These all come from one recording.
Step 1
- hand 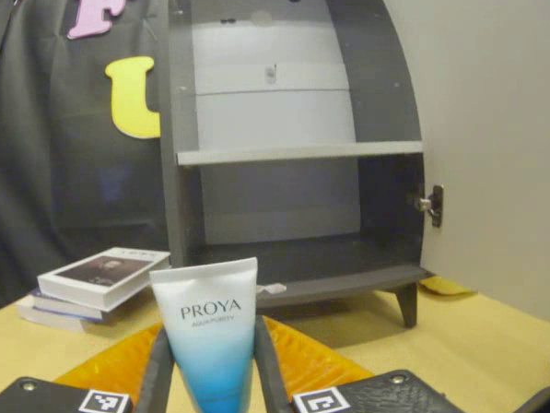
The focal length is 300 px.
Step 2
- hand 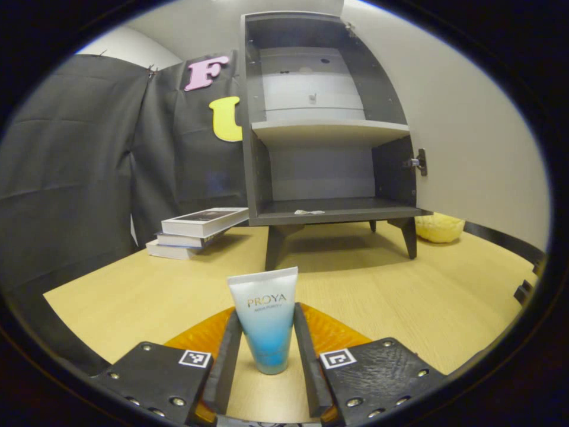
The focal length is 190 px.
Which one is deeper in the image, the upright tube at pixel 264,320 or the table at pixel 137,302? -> the table
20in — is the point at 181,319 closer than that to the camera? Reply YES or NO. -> YES
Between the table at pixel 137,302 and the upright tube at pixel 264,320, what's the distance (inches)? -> 12in
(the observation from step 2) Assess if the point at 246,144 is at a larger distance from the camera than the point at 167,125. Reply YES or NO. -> NO
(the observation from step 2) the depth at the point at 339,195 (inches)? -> 24in
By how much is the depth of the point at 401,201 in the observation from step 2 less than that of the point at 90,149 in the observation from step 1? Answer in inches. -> 13in
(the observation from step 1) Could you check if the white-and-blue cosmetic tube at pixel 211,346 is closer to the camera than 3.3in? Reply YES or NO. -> NO
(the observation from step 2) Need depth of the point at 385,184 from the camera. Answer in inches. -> 20in
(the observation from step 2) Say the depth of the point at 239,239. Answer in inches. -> 26in
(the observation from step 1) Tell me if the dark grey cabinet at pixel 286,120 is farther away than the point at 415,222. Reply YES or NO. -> YES
